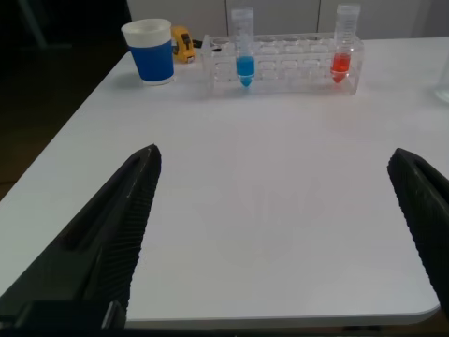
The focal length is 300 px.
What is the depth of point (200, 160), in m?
0.356
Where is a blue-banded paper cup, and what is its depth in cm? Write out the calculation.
Position in the image: (146, 33)
Edge pixels: (145, 20), (150, 84)
Apparent size = √((150 − 145)² + (84 − 20)²) = 64 px
True size ≈ 10.6 cm
Distance from the camera = focal length × true size / apparent size = 300 × 10.6 / 64 = 49.7 cm
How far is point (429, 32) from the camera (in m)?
1.181
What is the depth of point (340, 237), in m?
0.265
